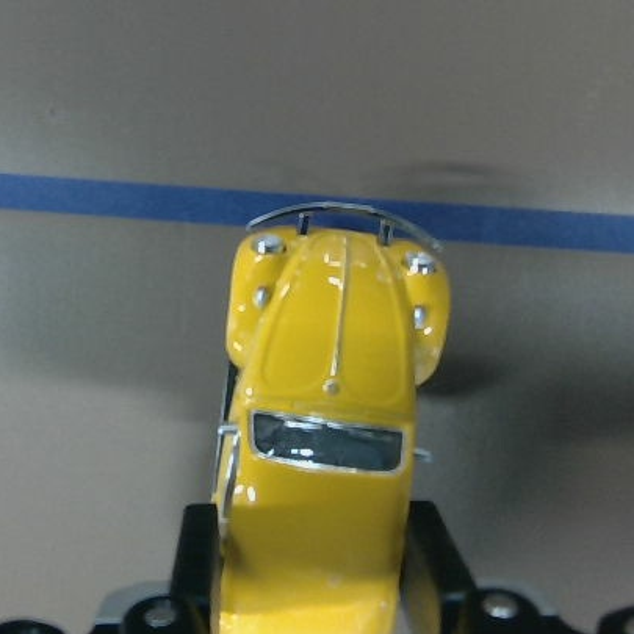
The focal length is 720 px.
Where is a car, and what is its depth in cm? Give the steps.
Position in the image: (337, 304)
Edge pixels: (219, 427), (414, 443)
Size in the image = √((414 − 219)² + (443 − 427)²) = 196 px
Actual size ≈ 4.0 cm
Depth = focal length × actual size / size in the image = 720 × 4.0 / 196 = 14.7 cm
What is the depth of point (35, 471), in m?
0.222
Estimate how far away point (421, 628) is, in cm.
13.7
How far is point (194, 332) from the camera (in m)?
0.210
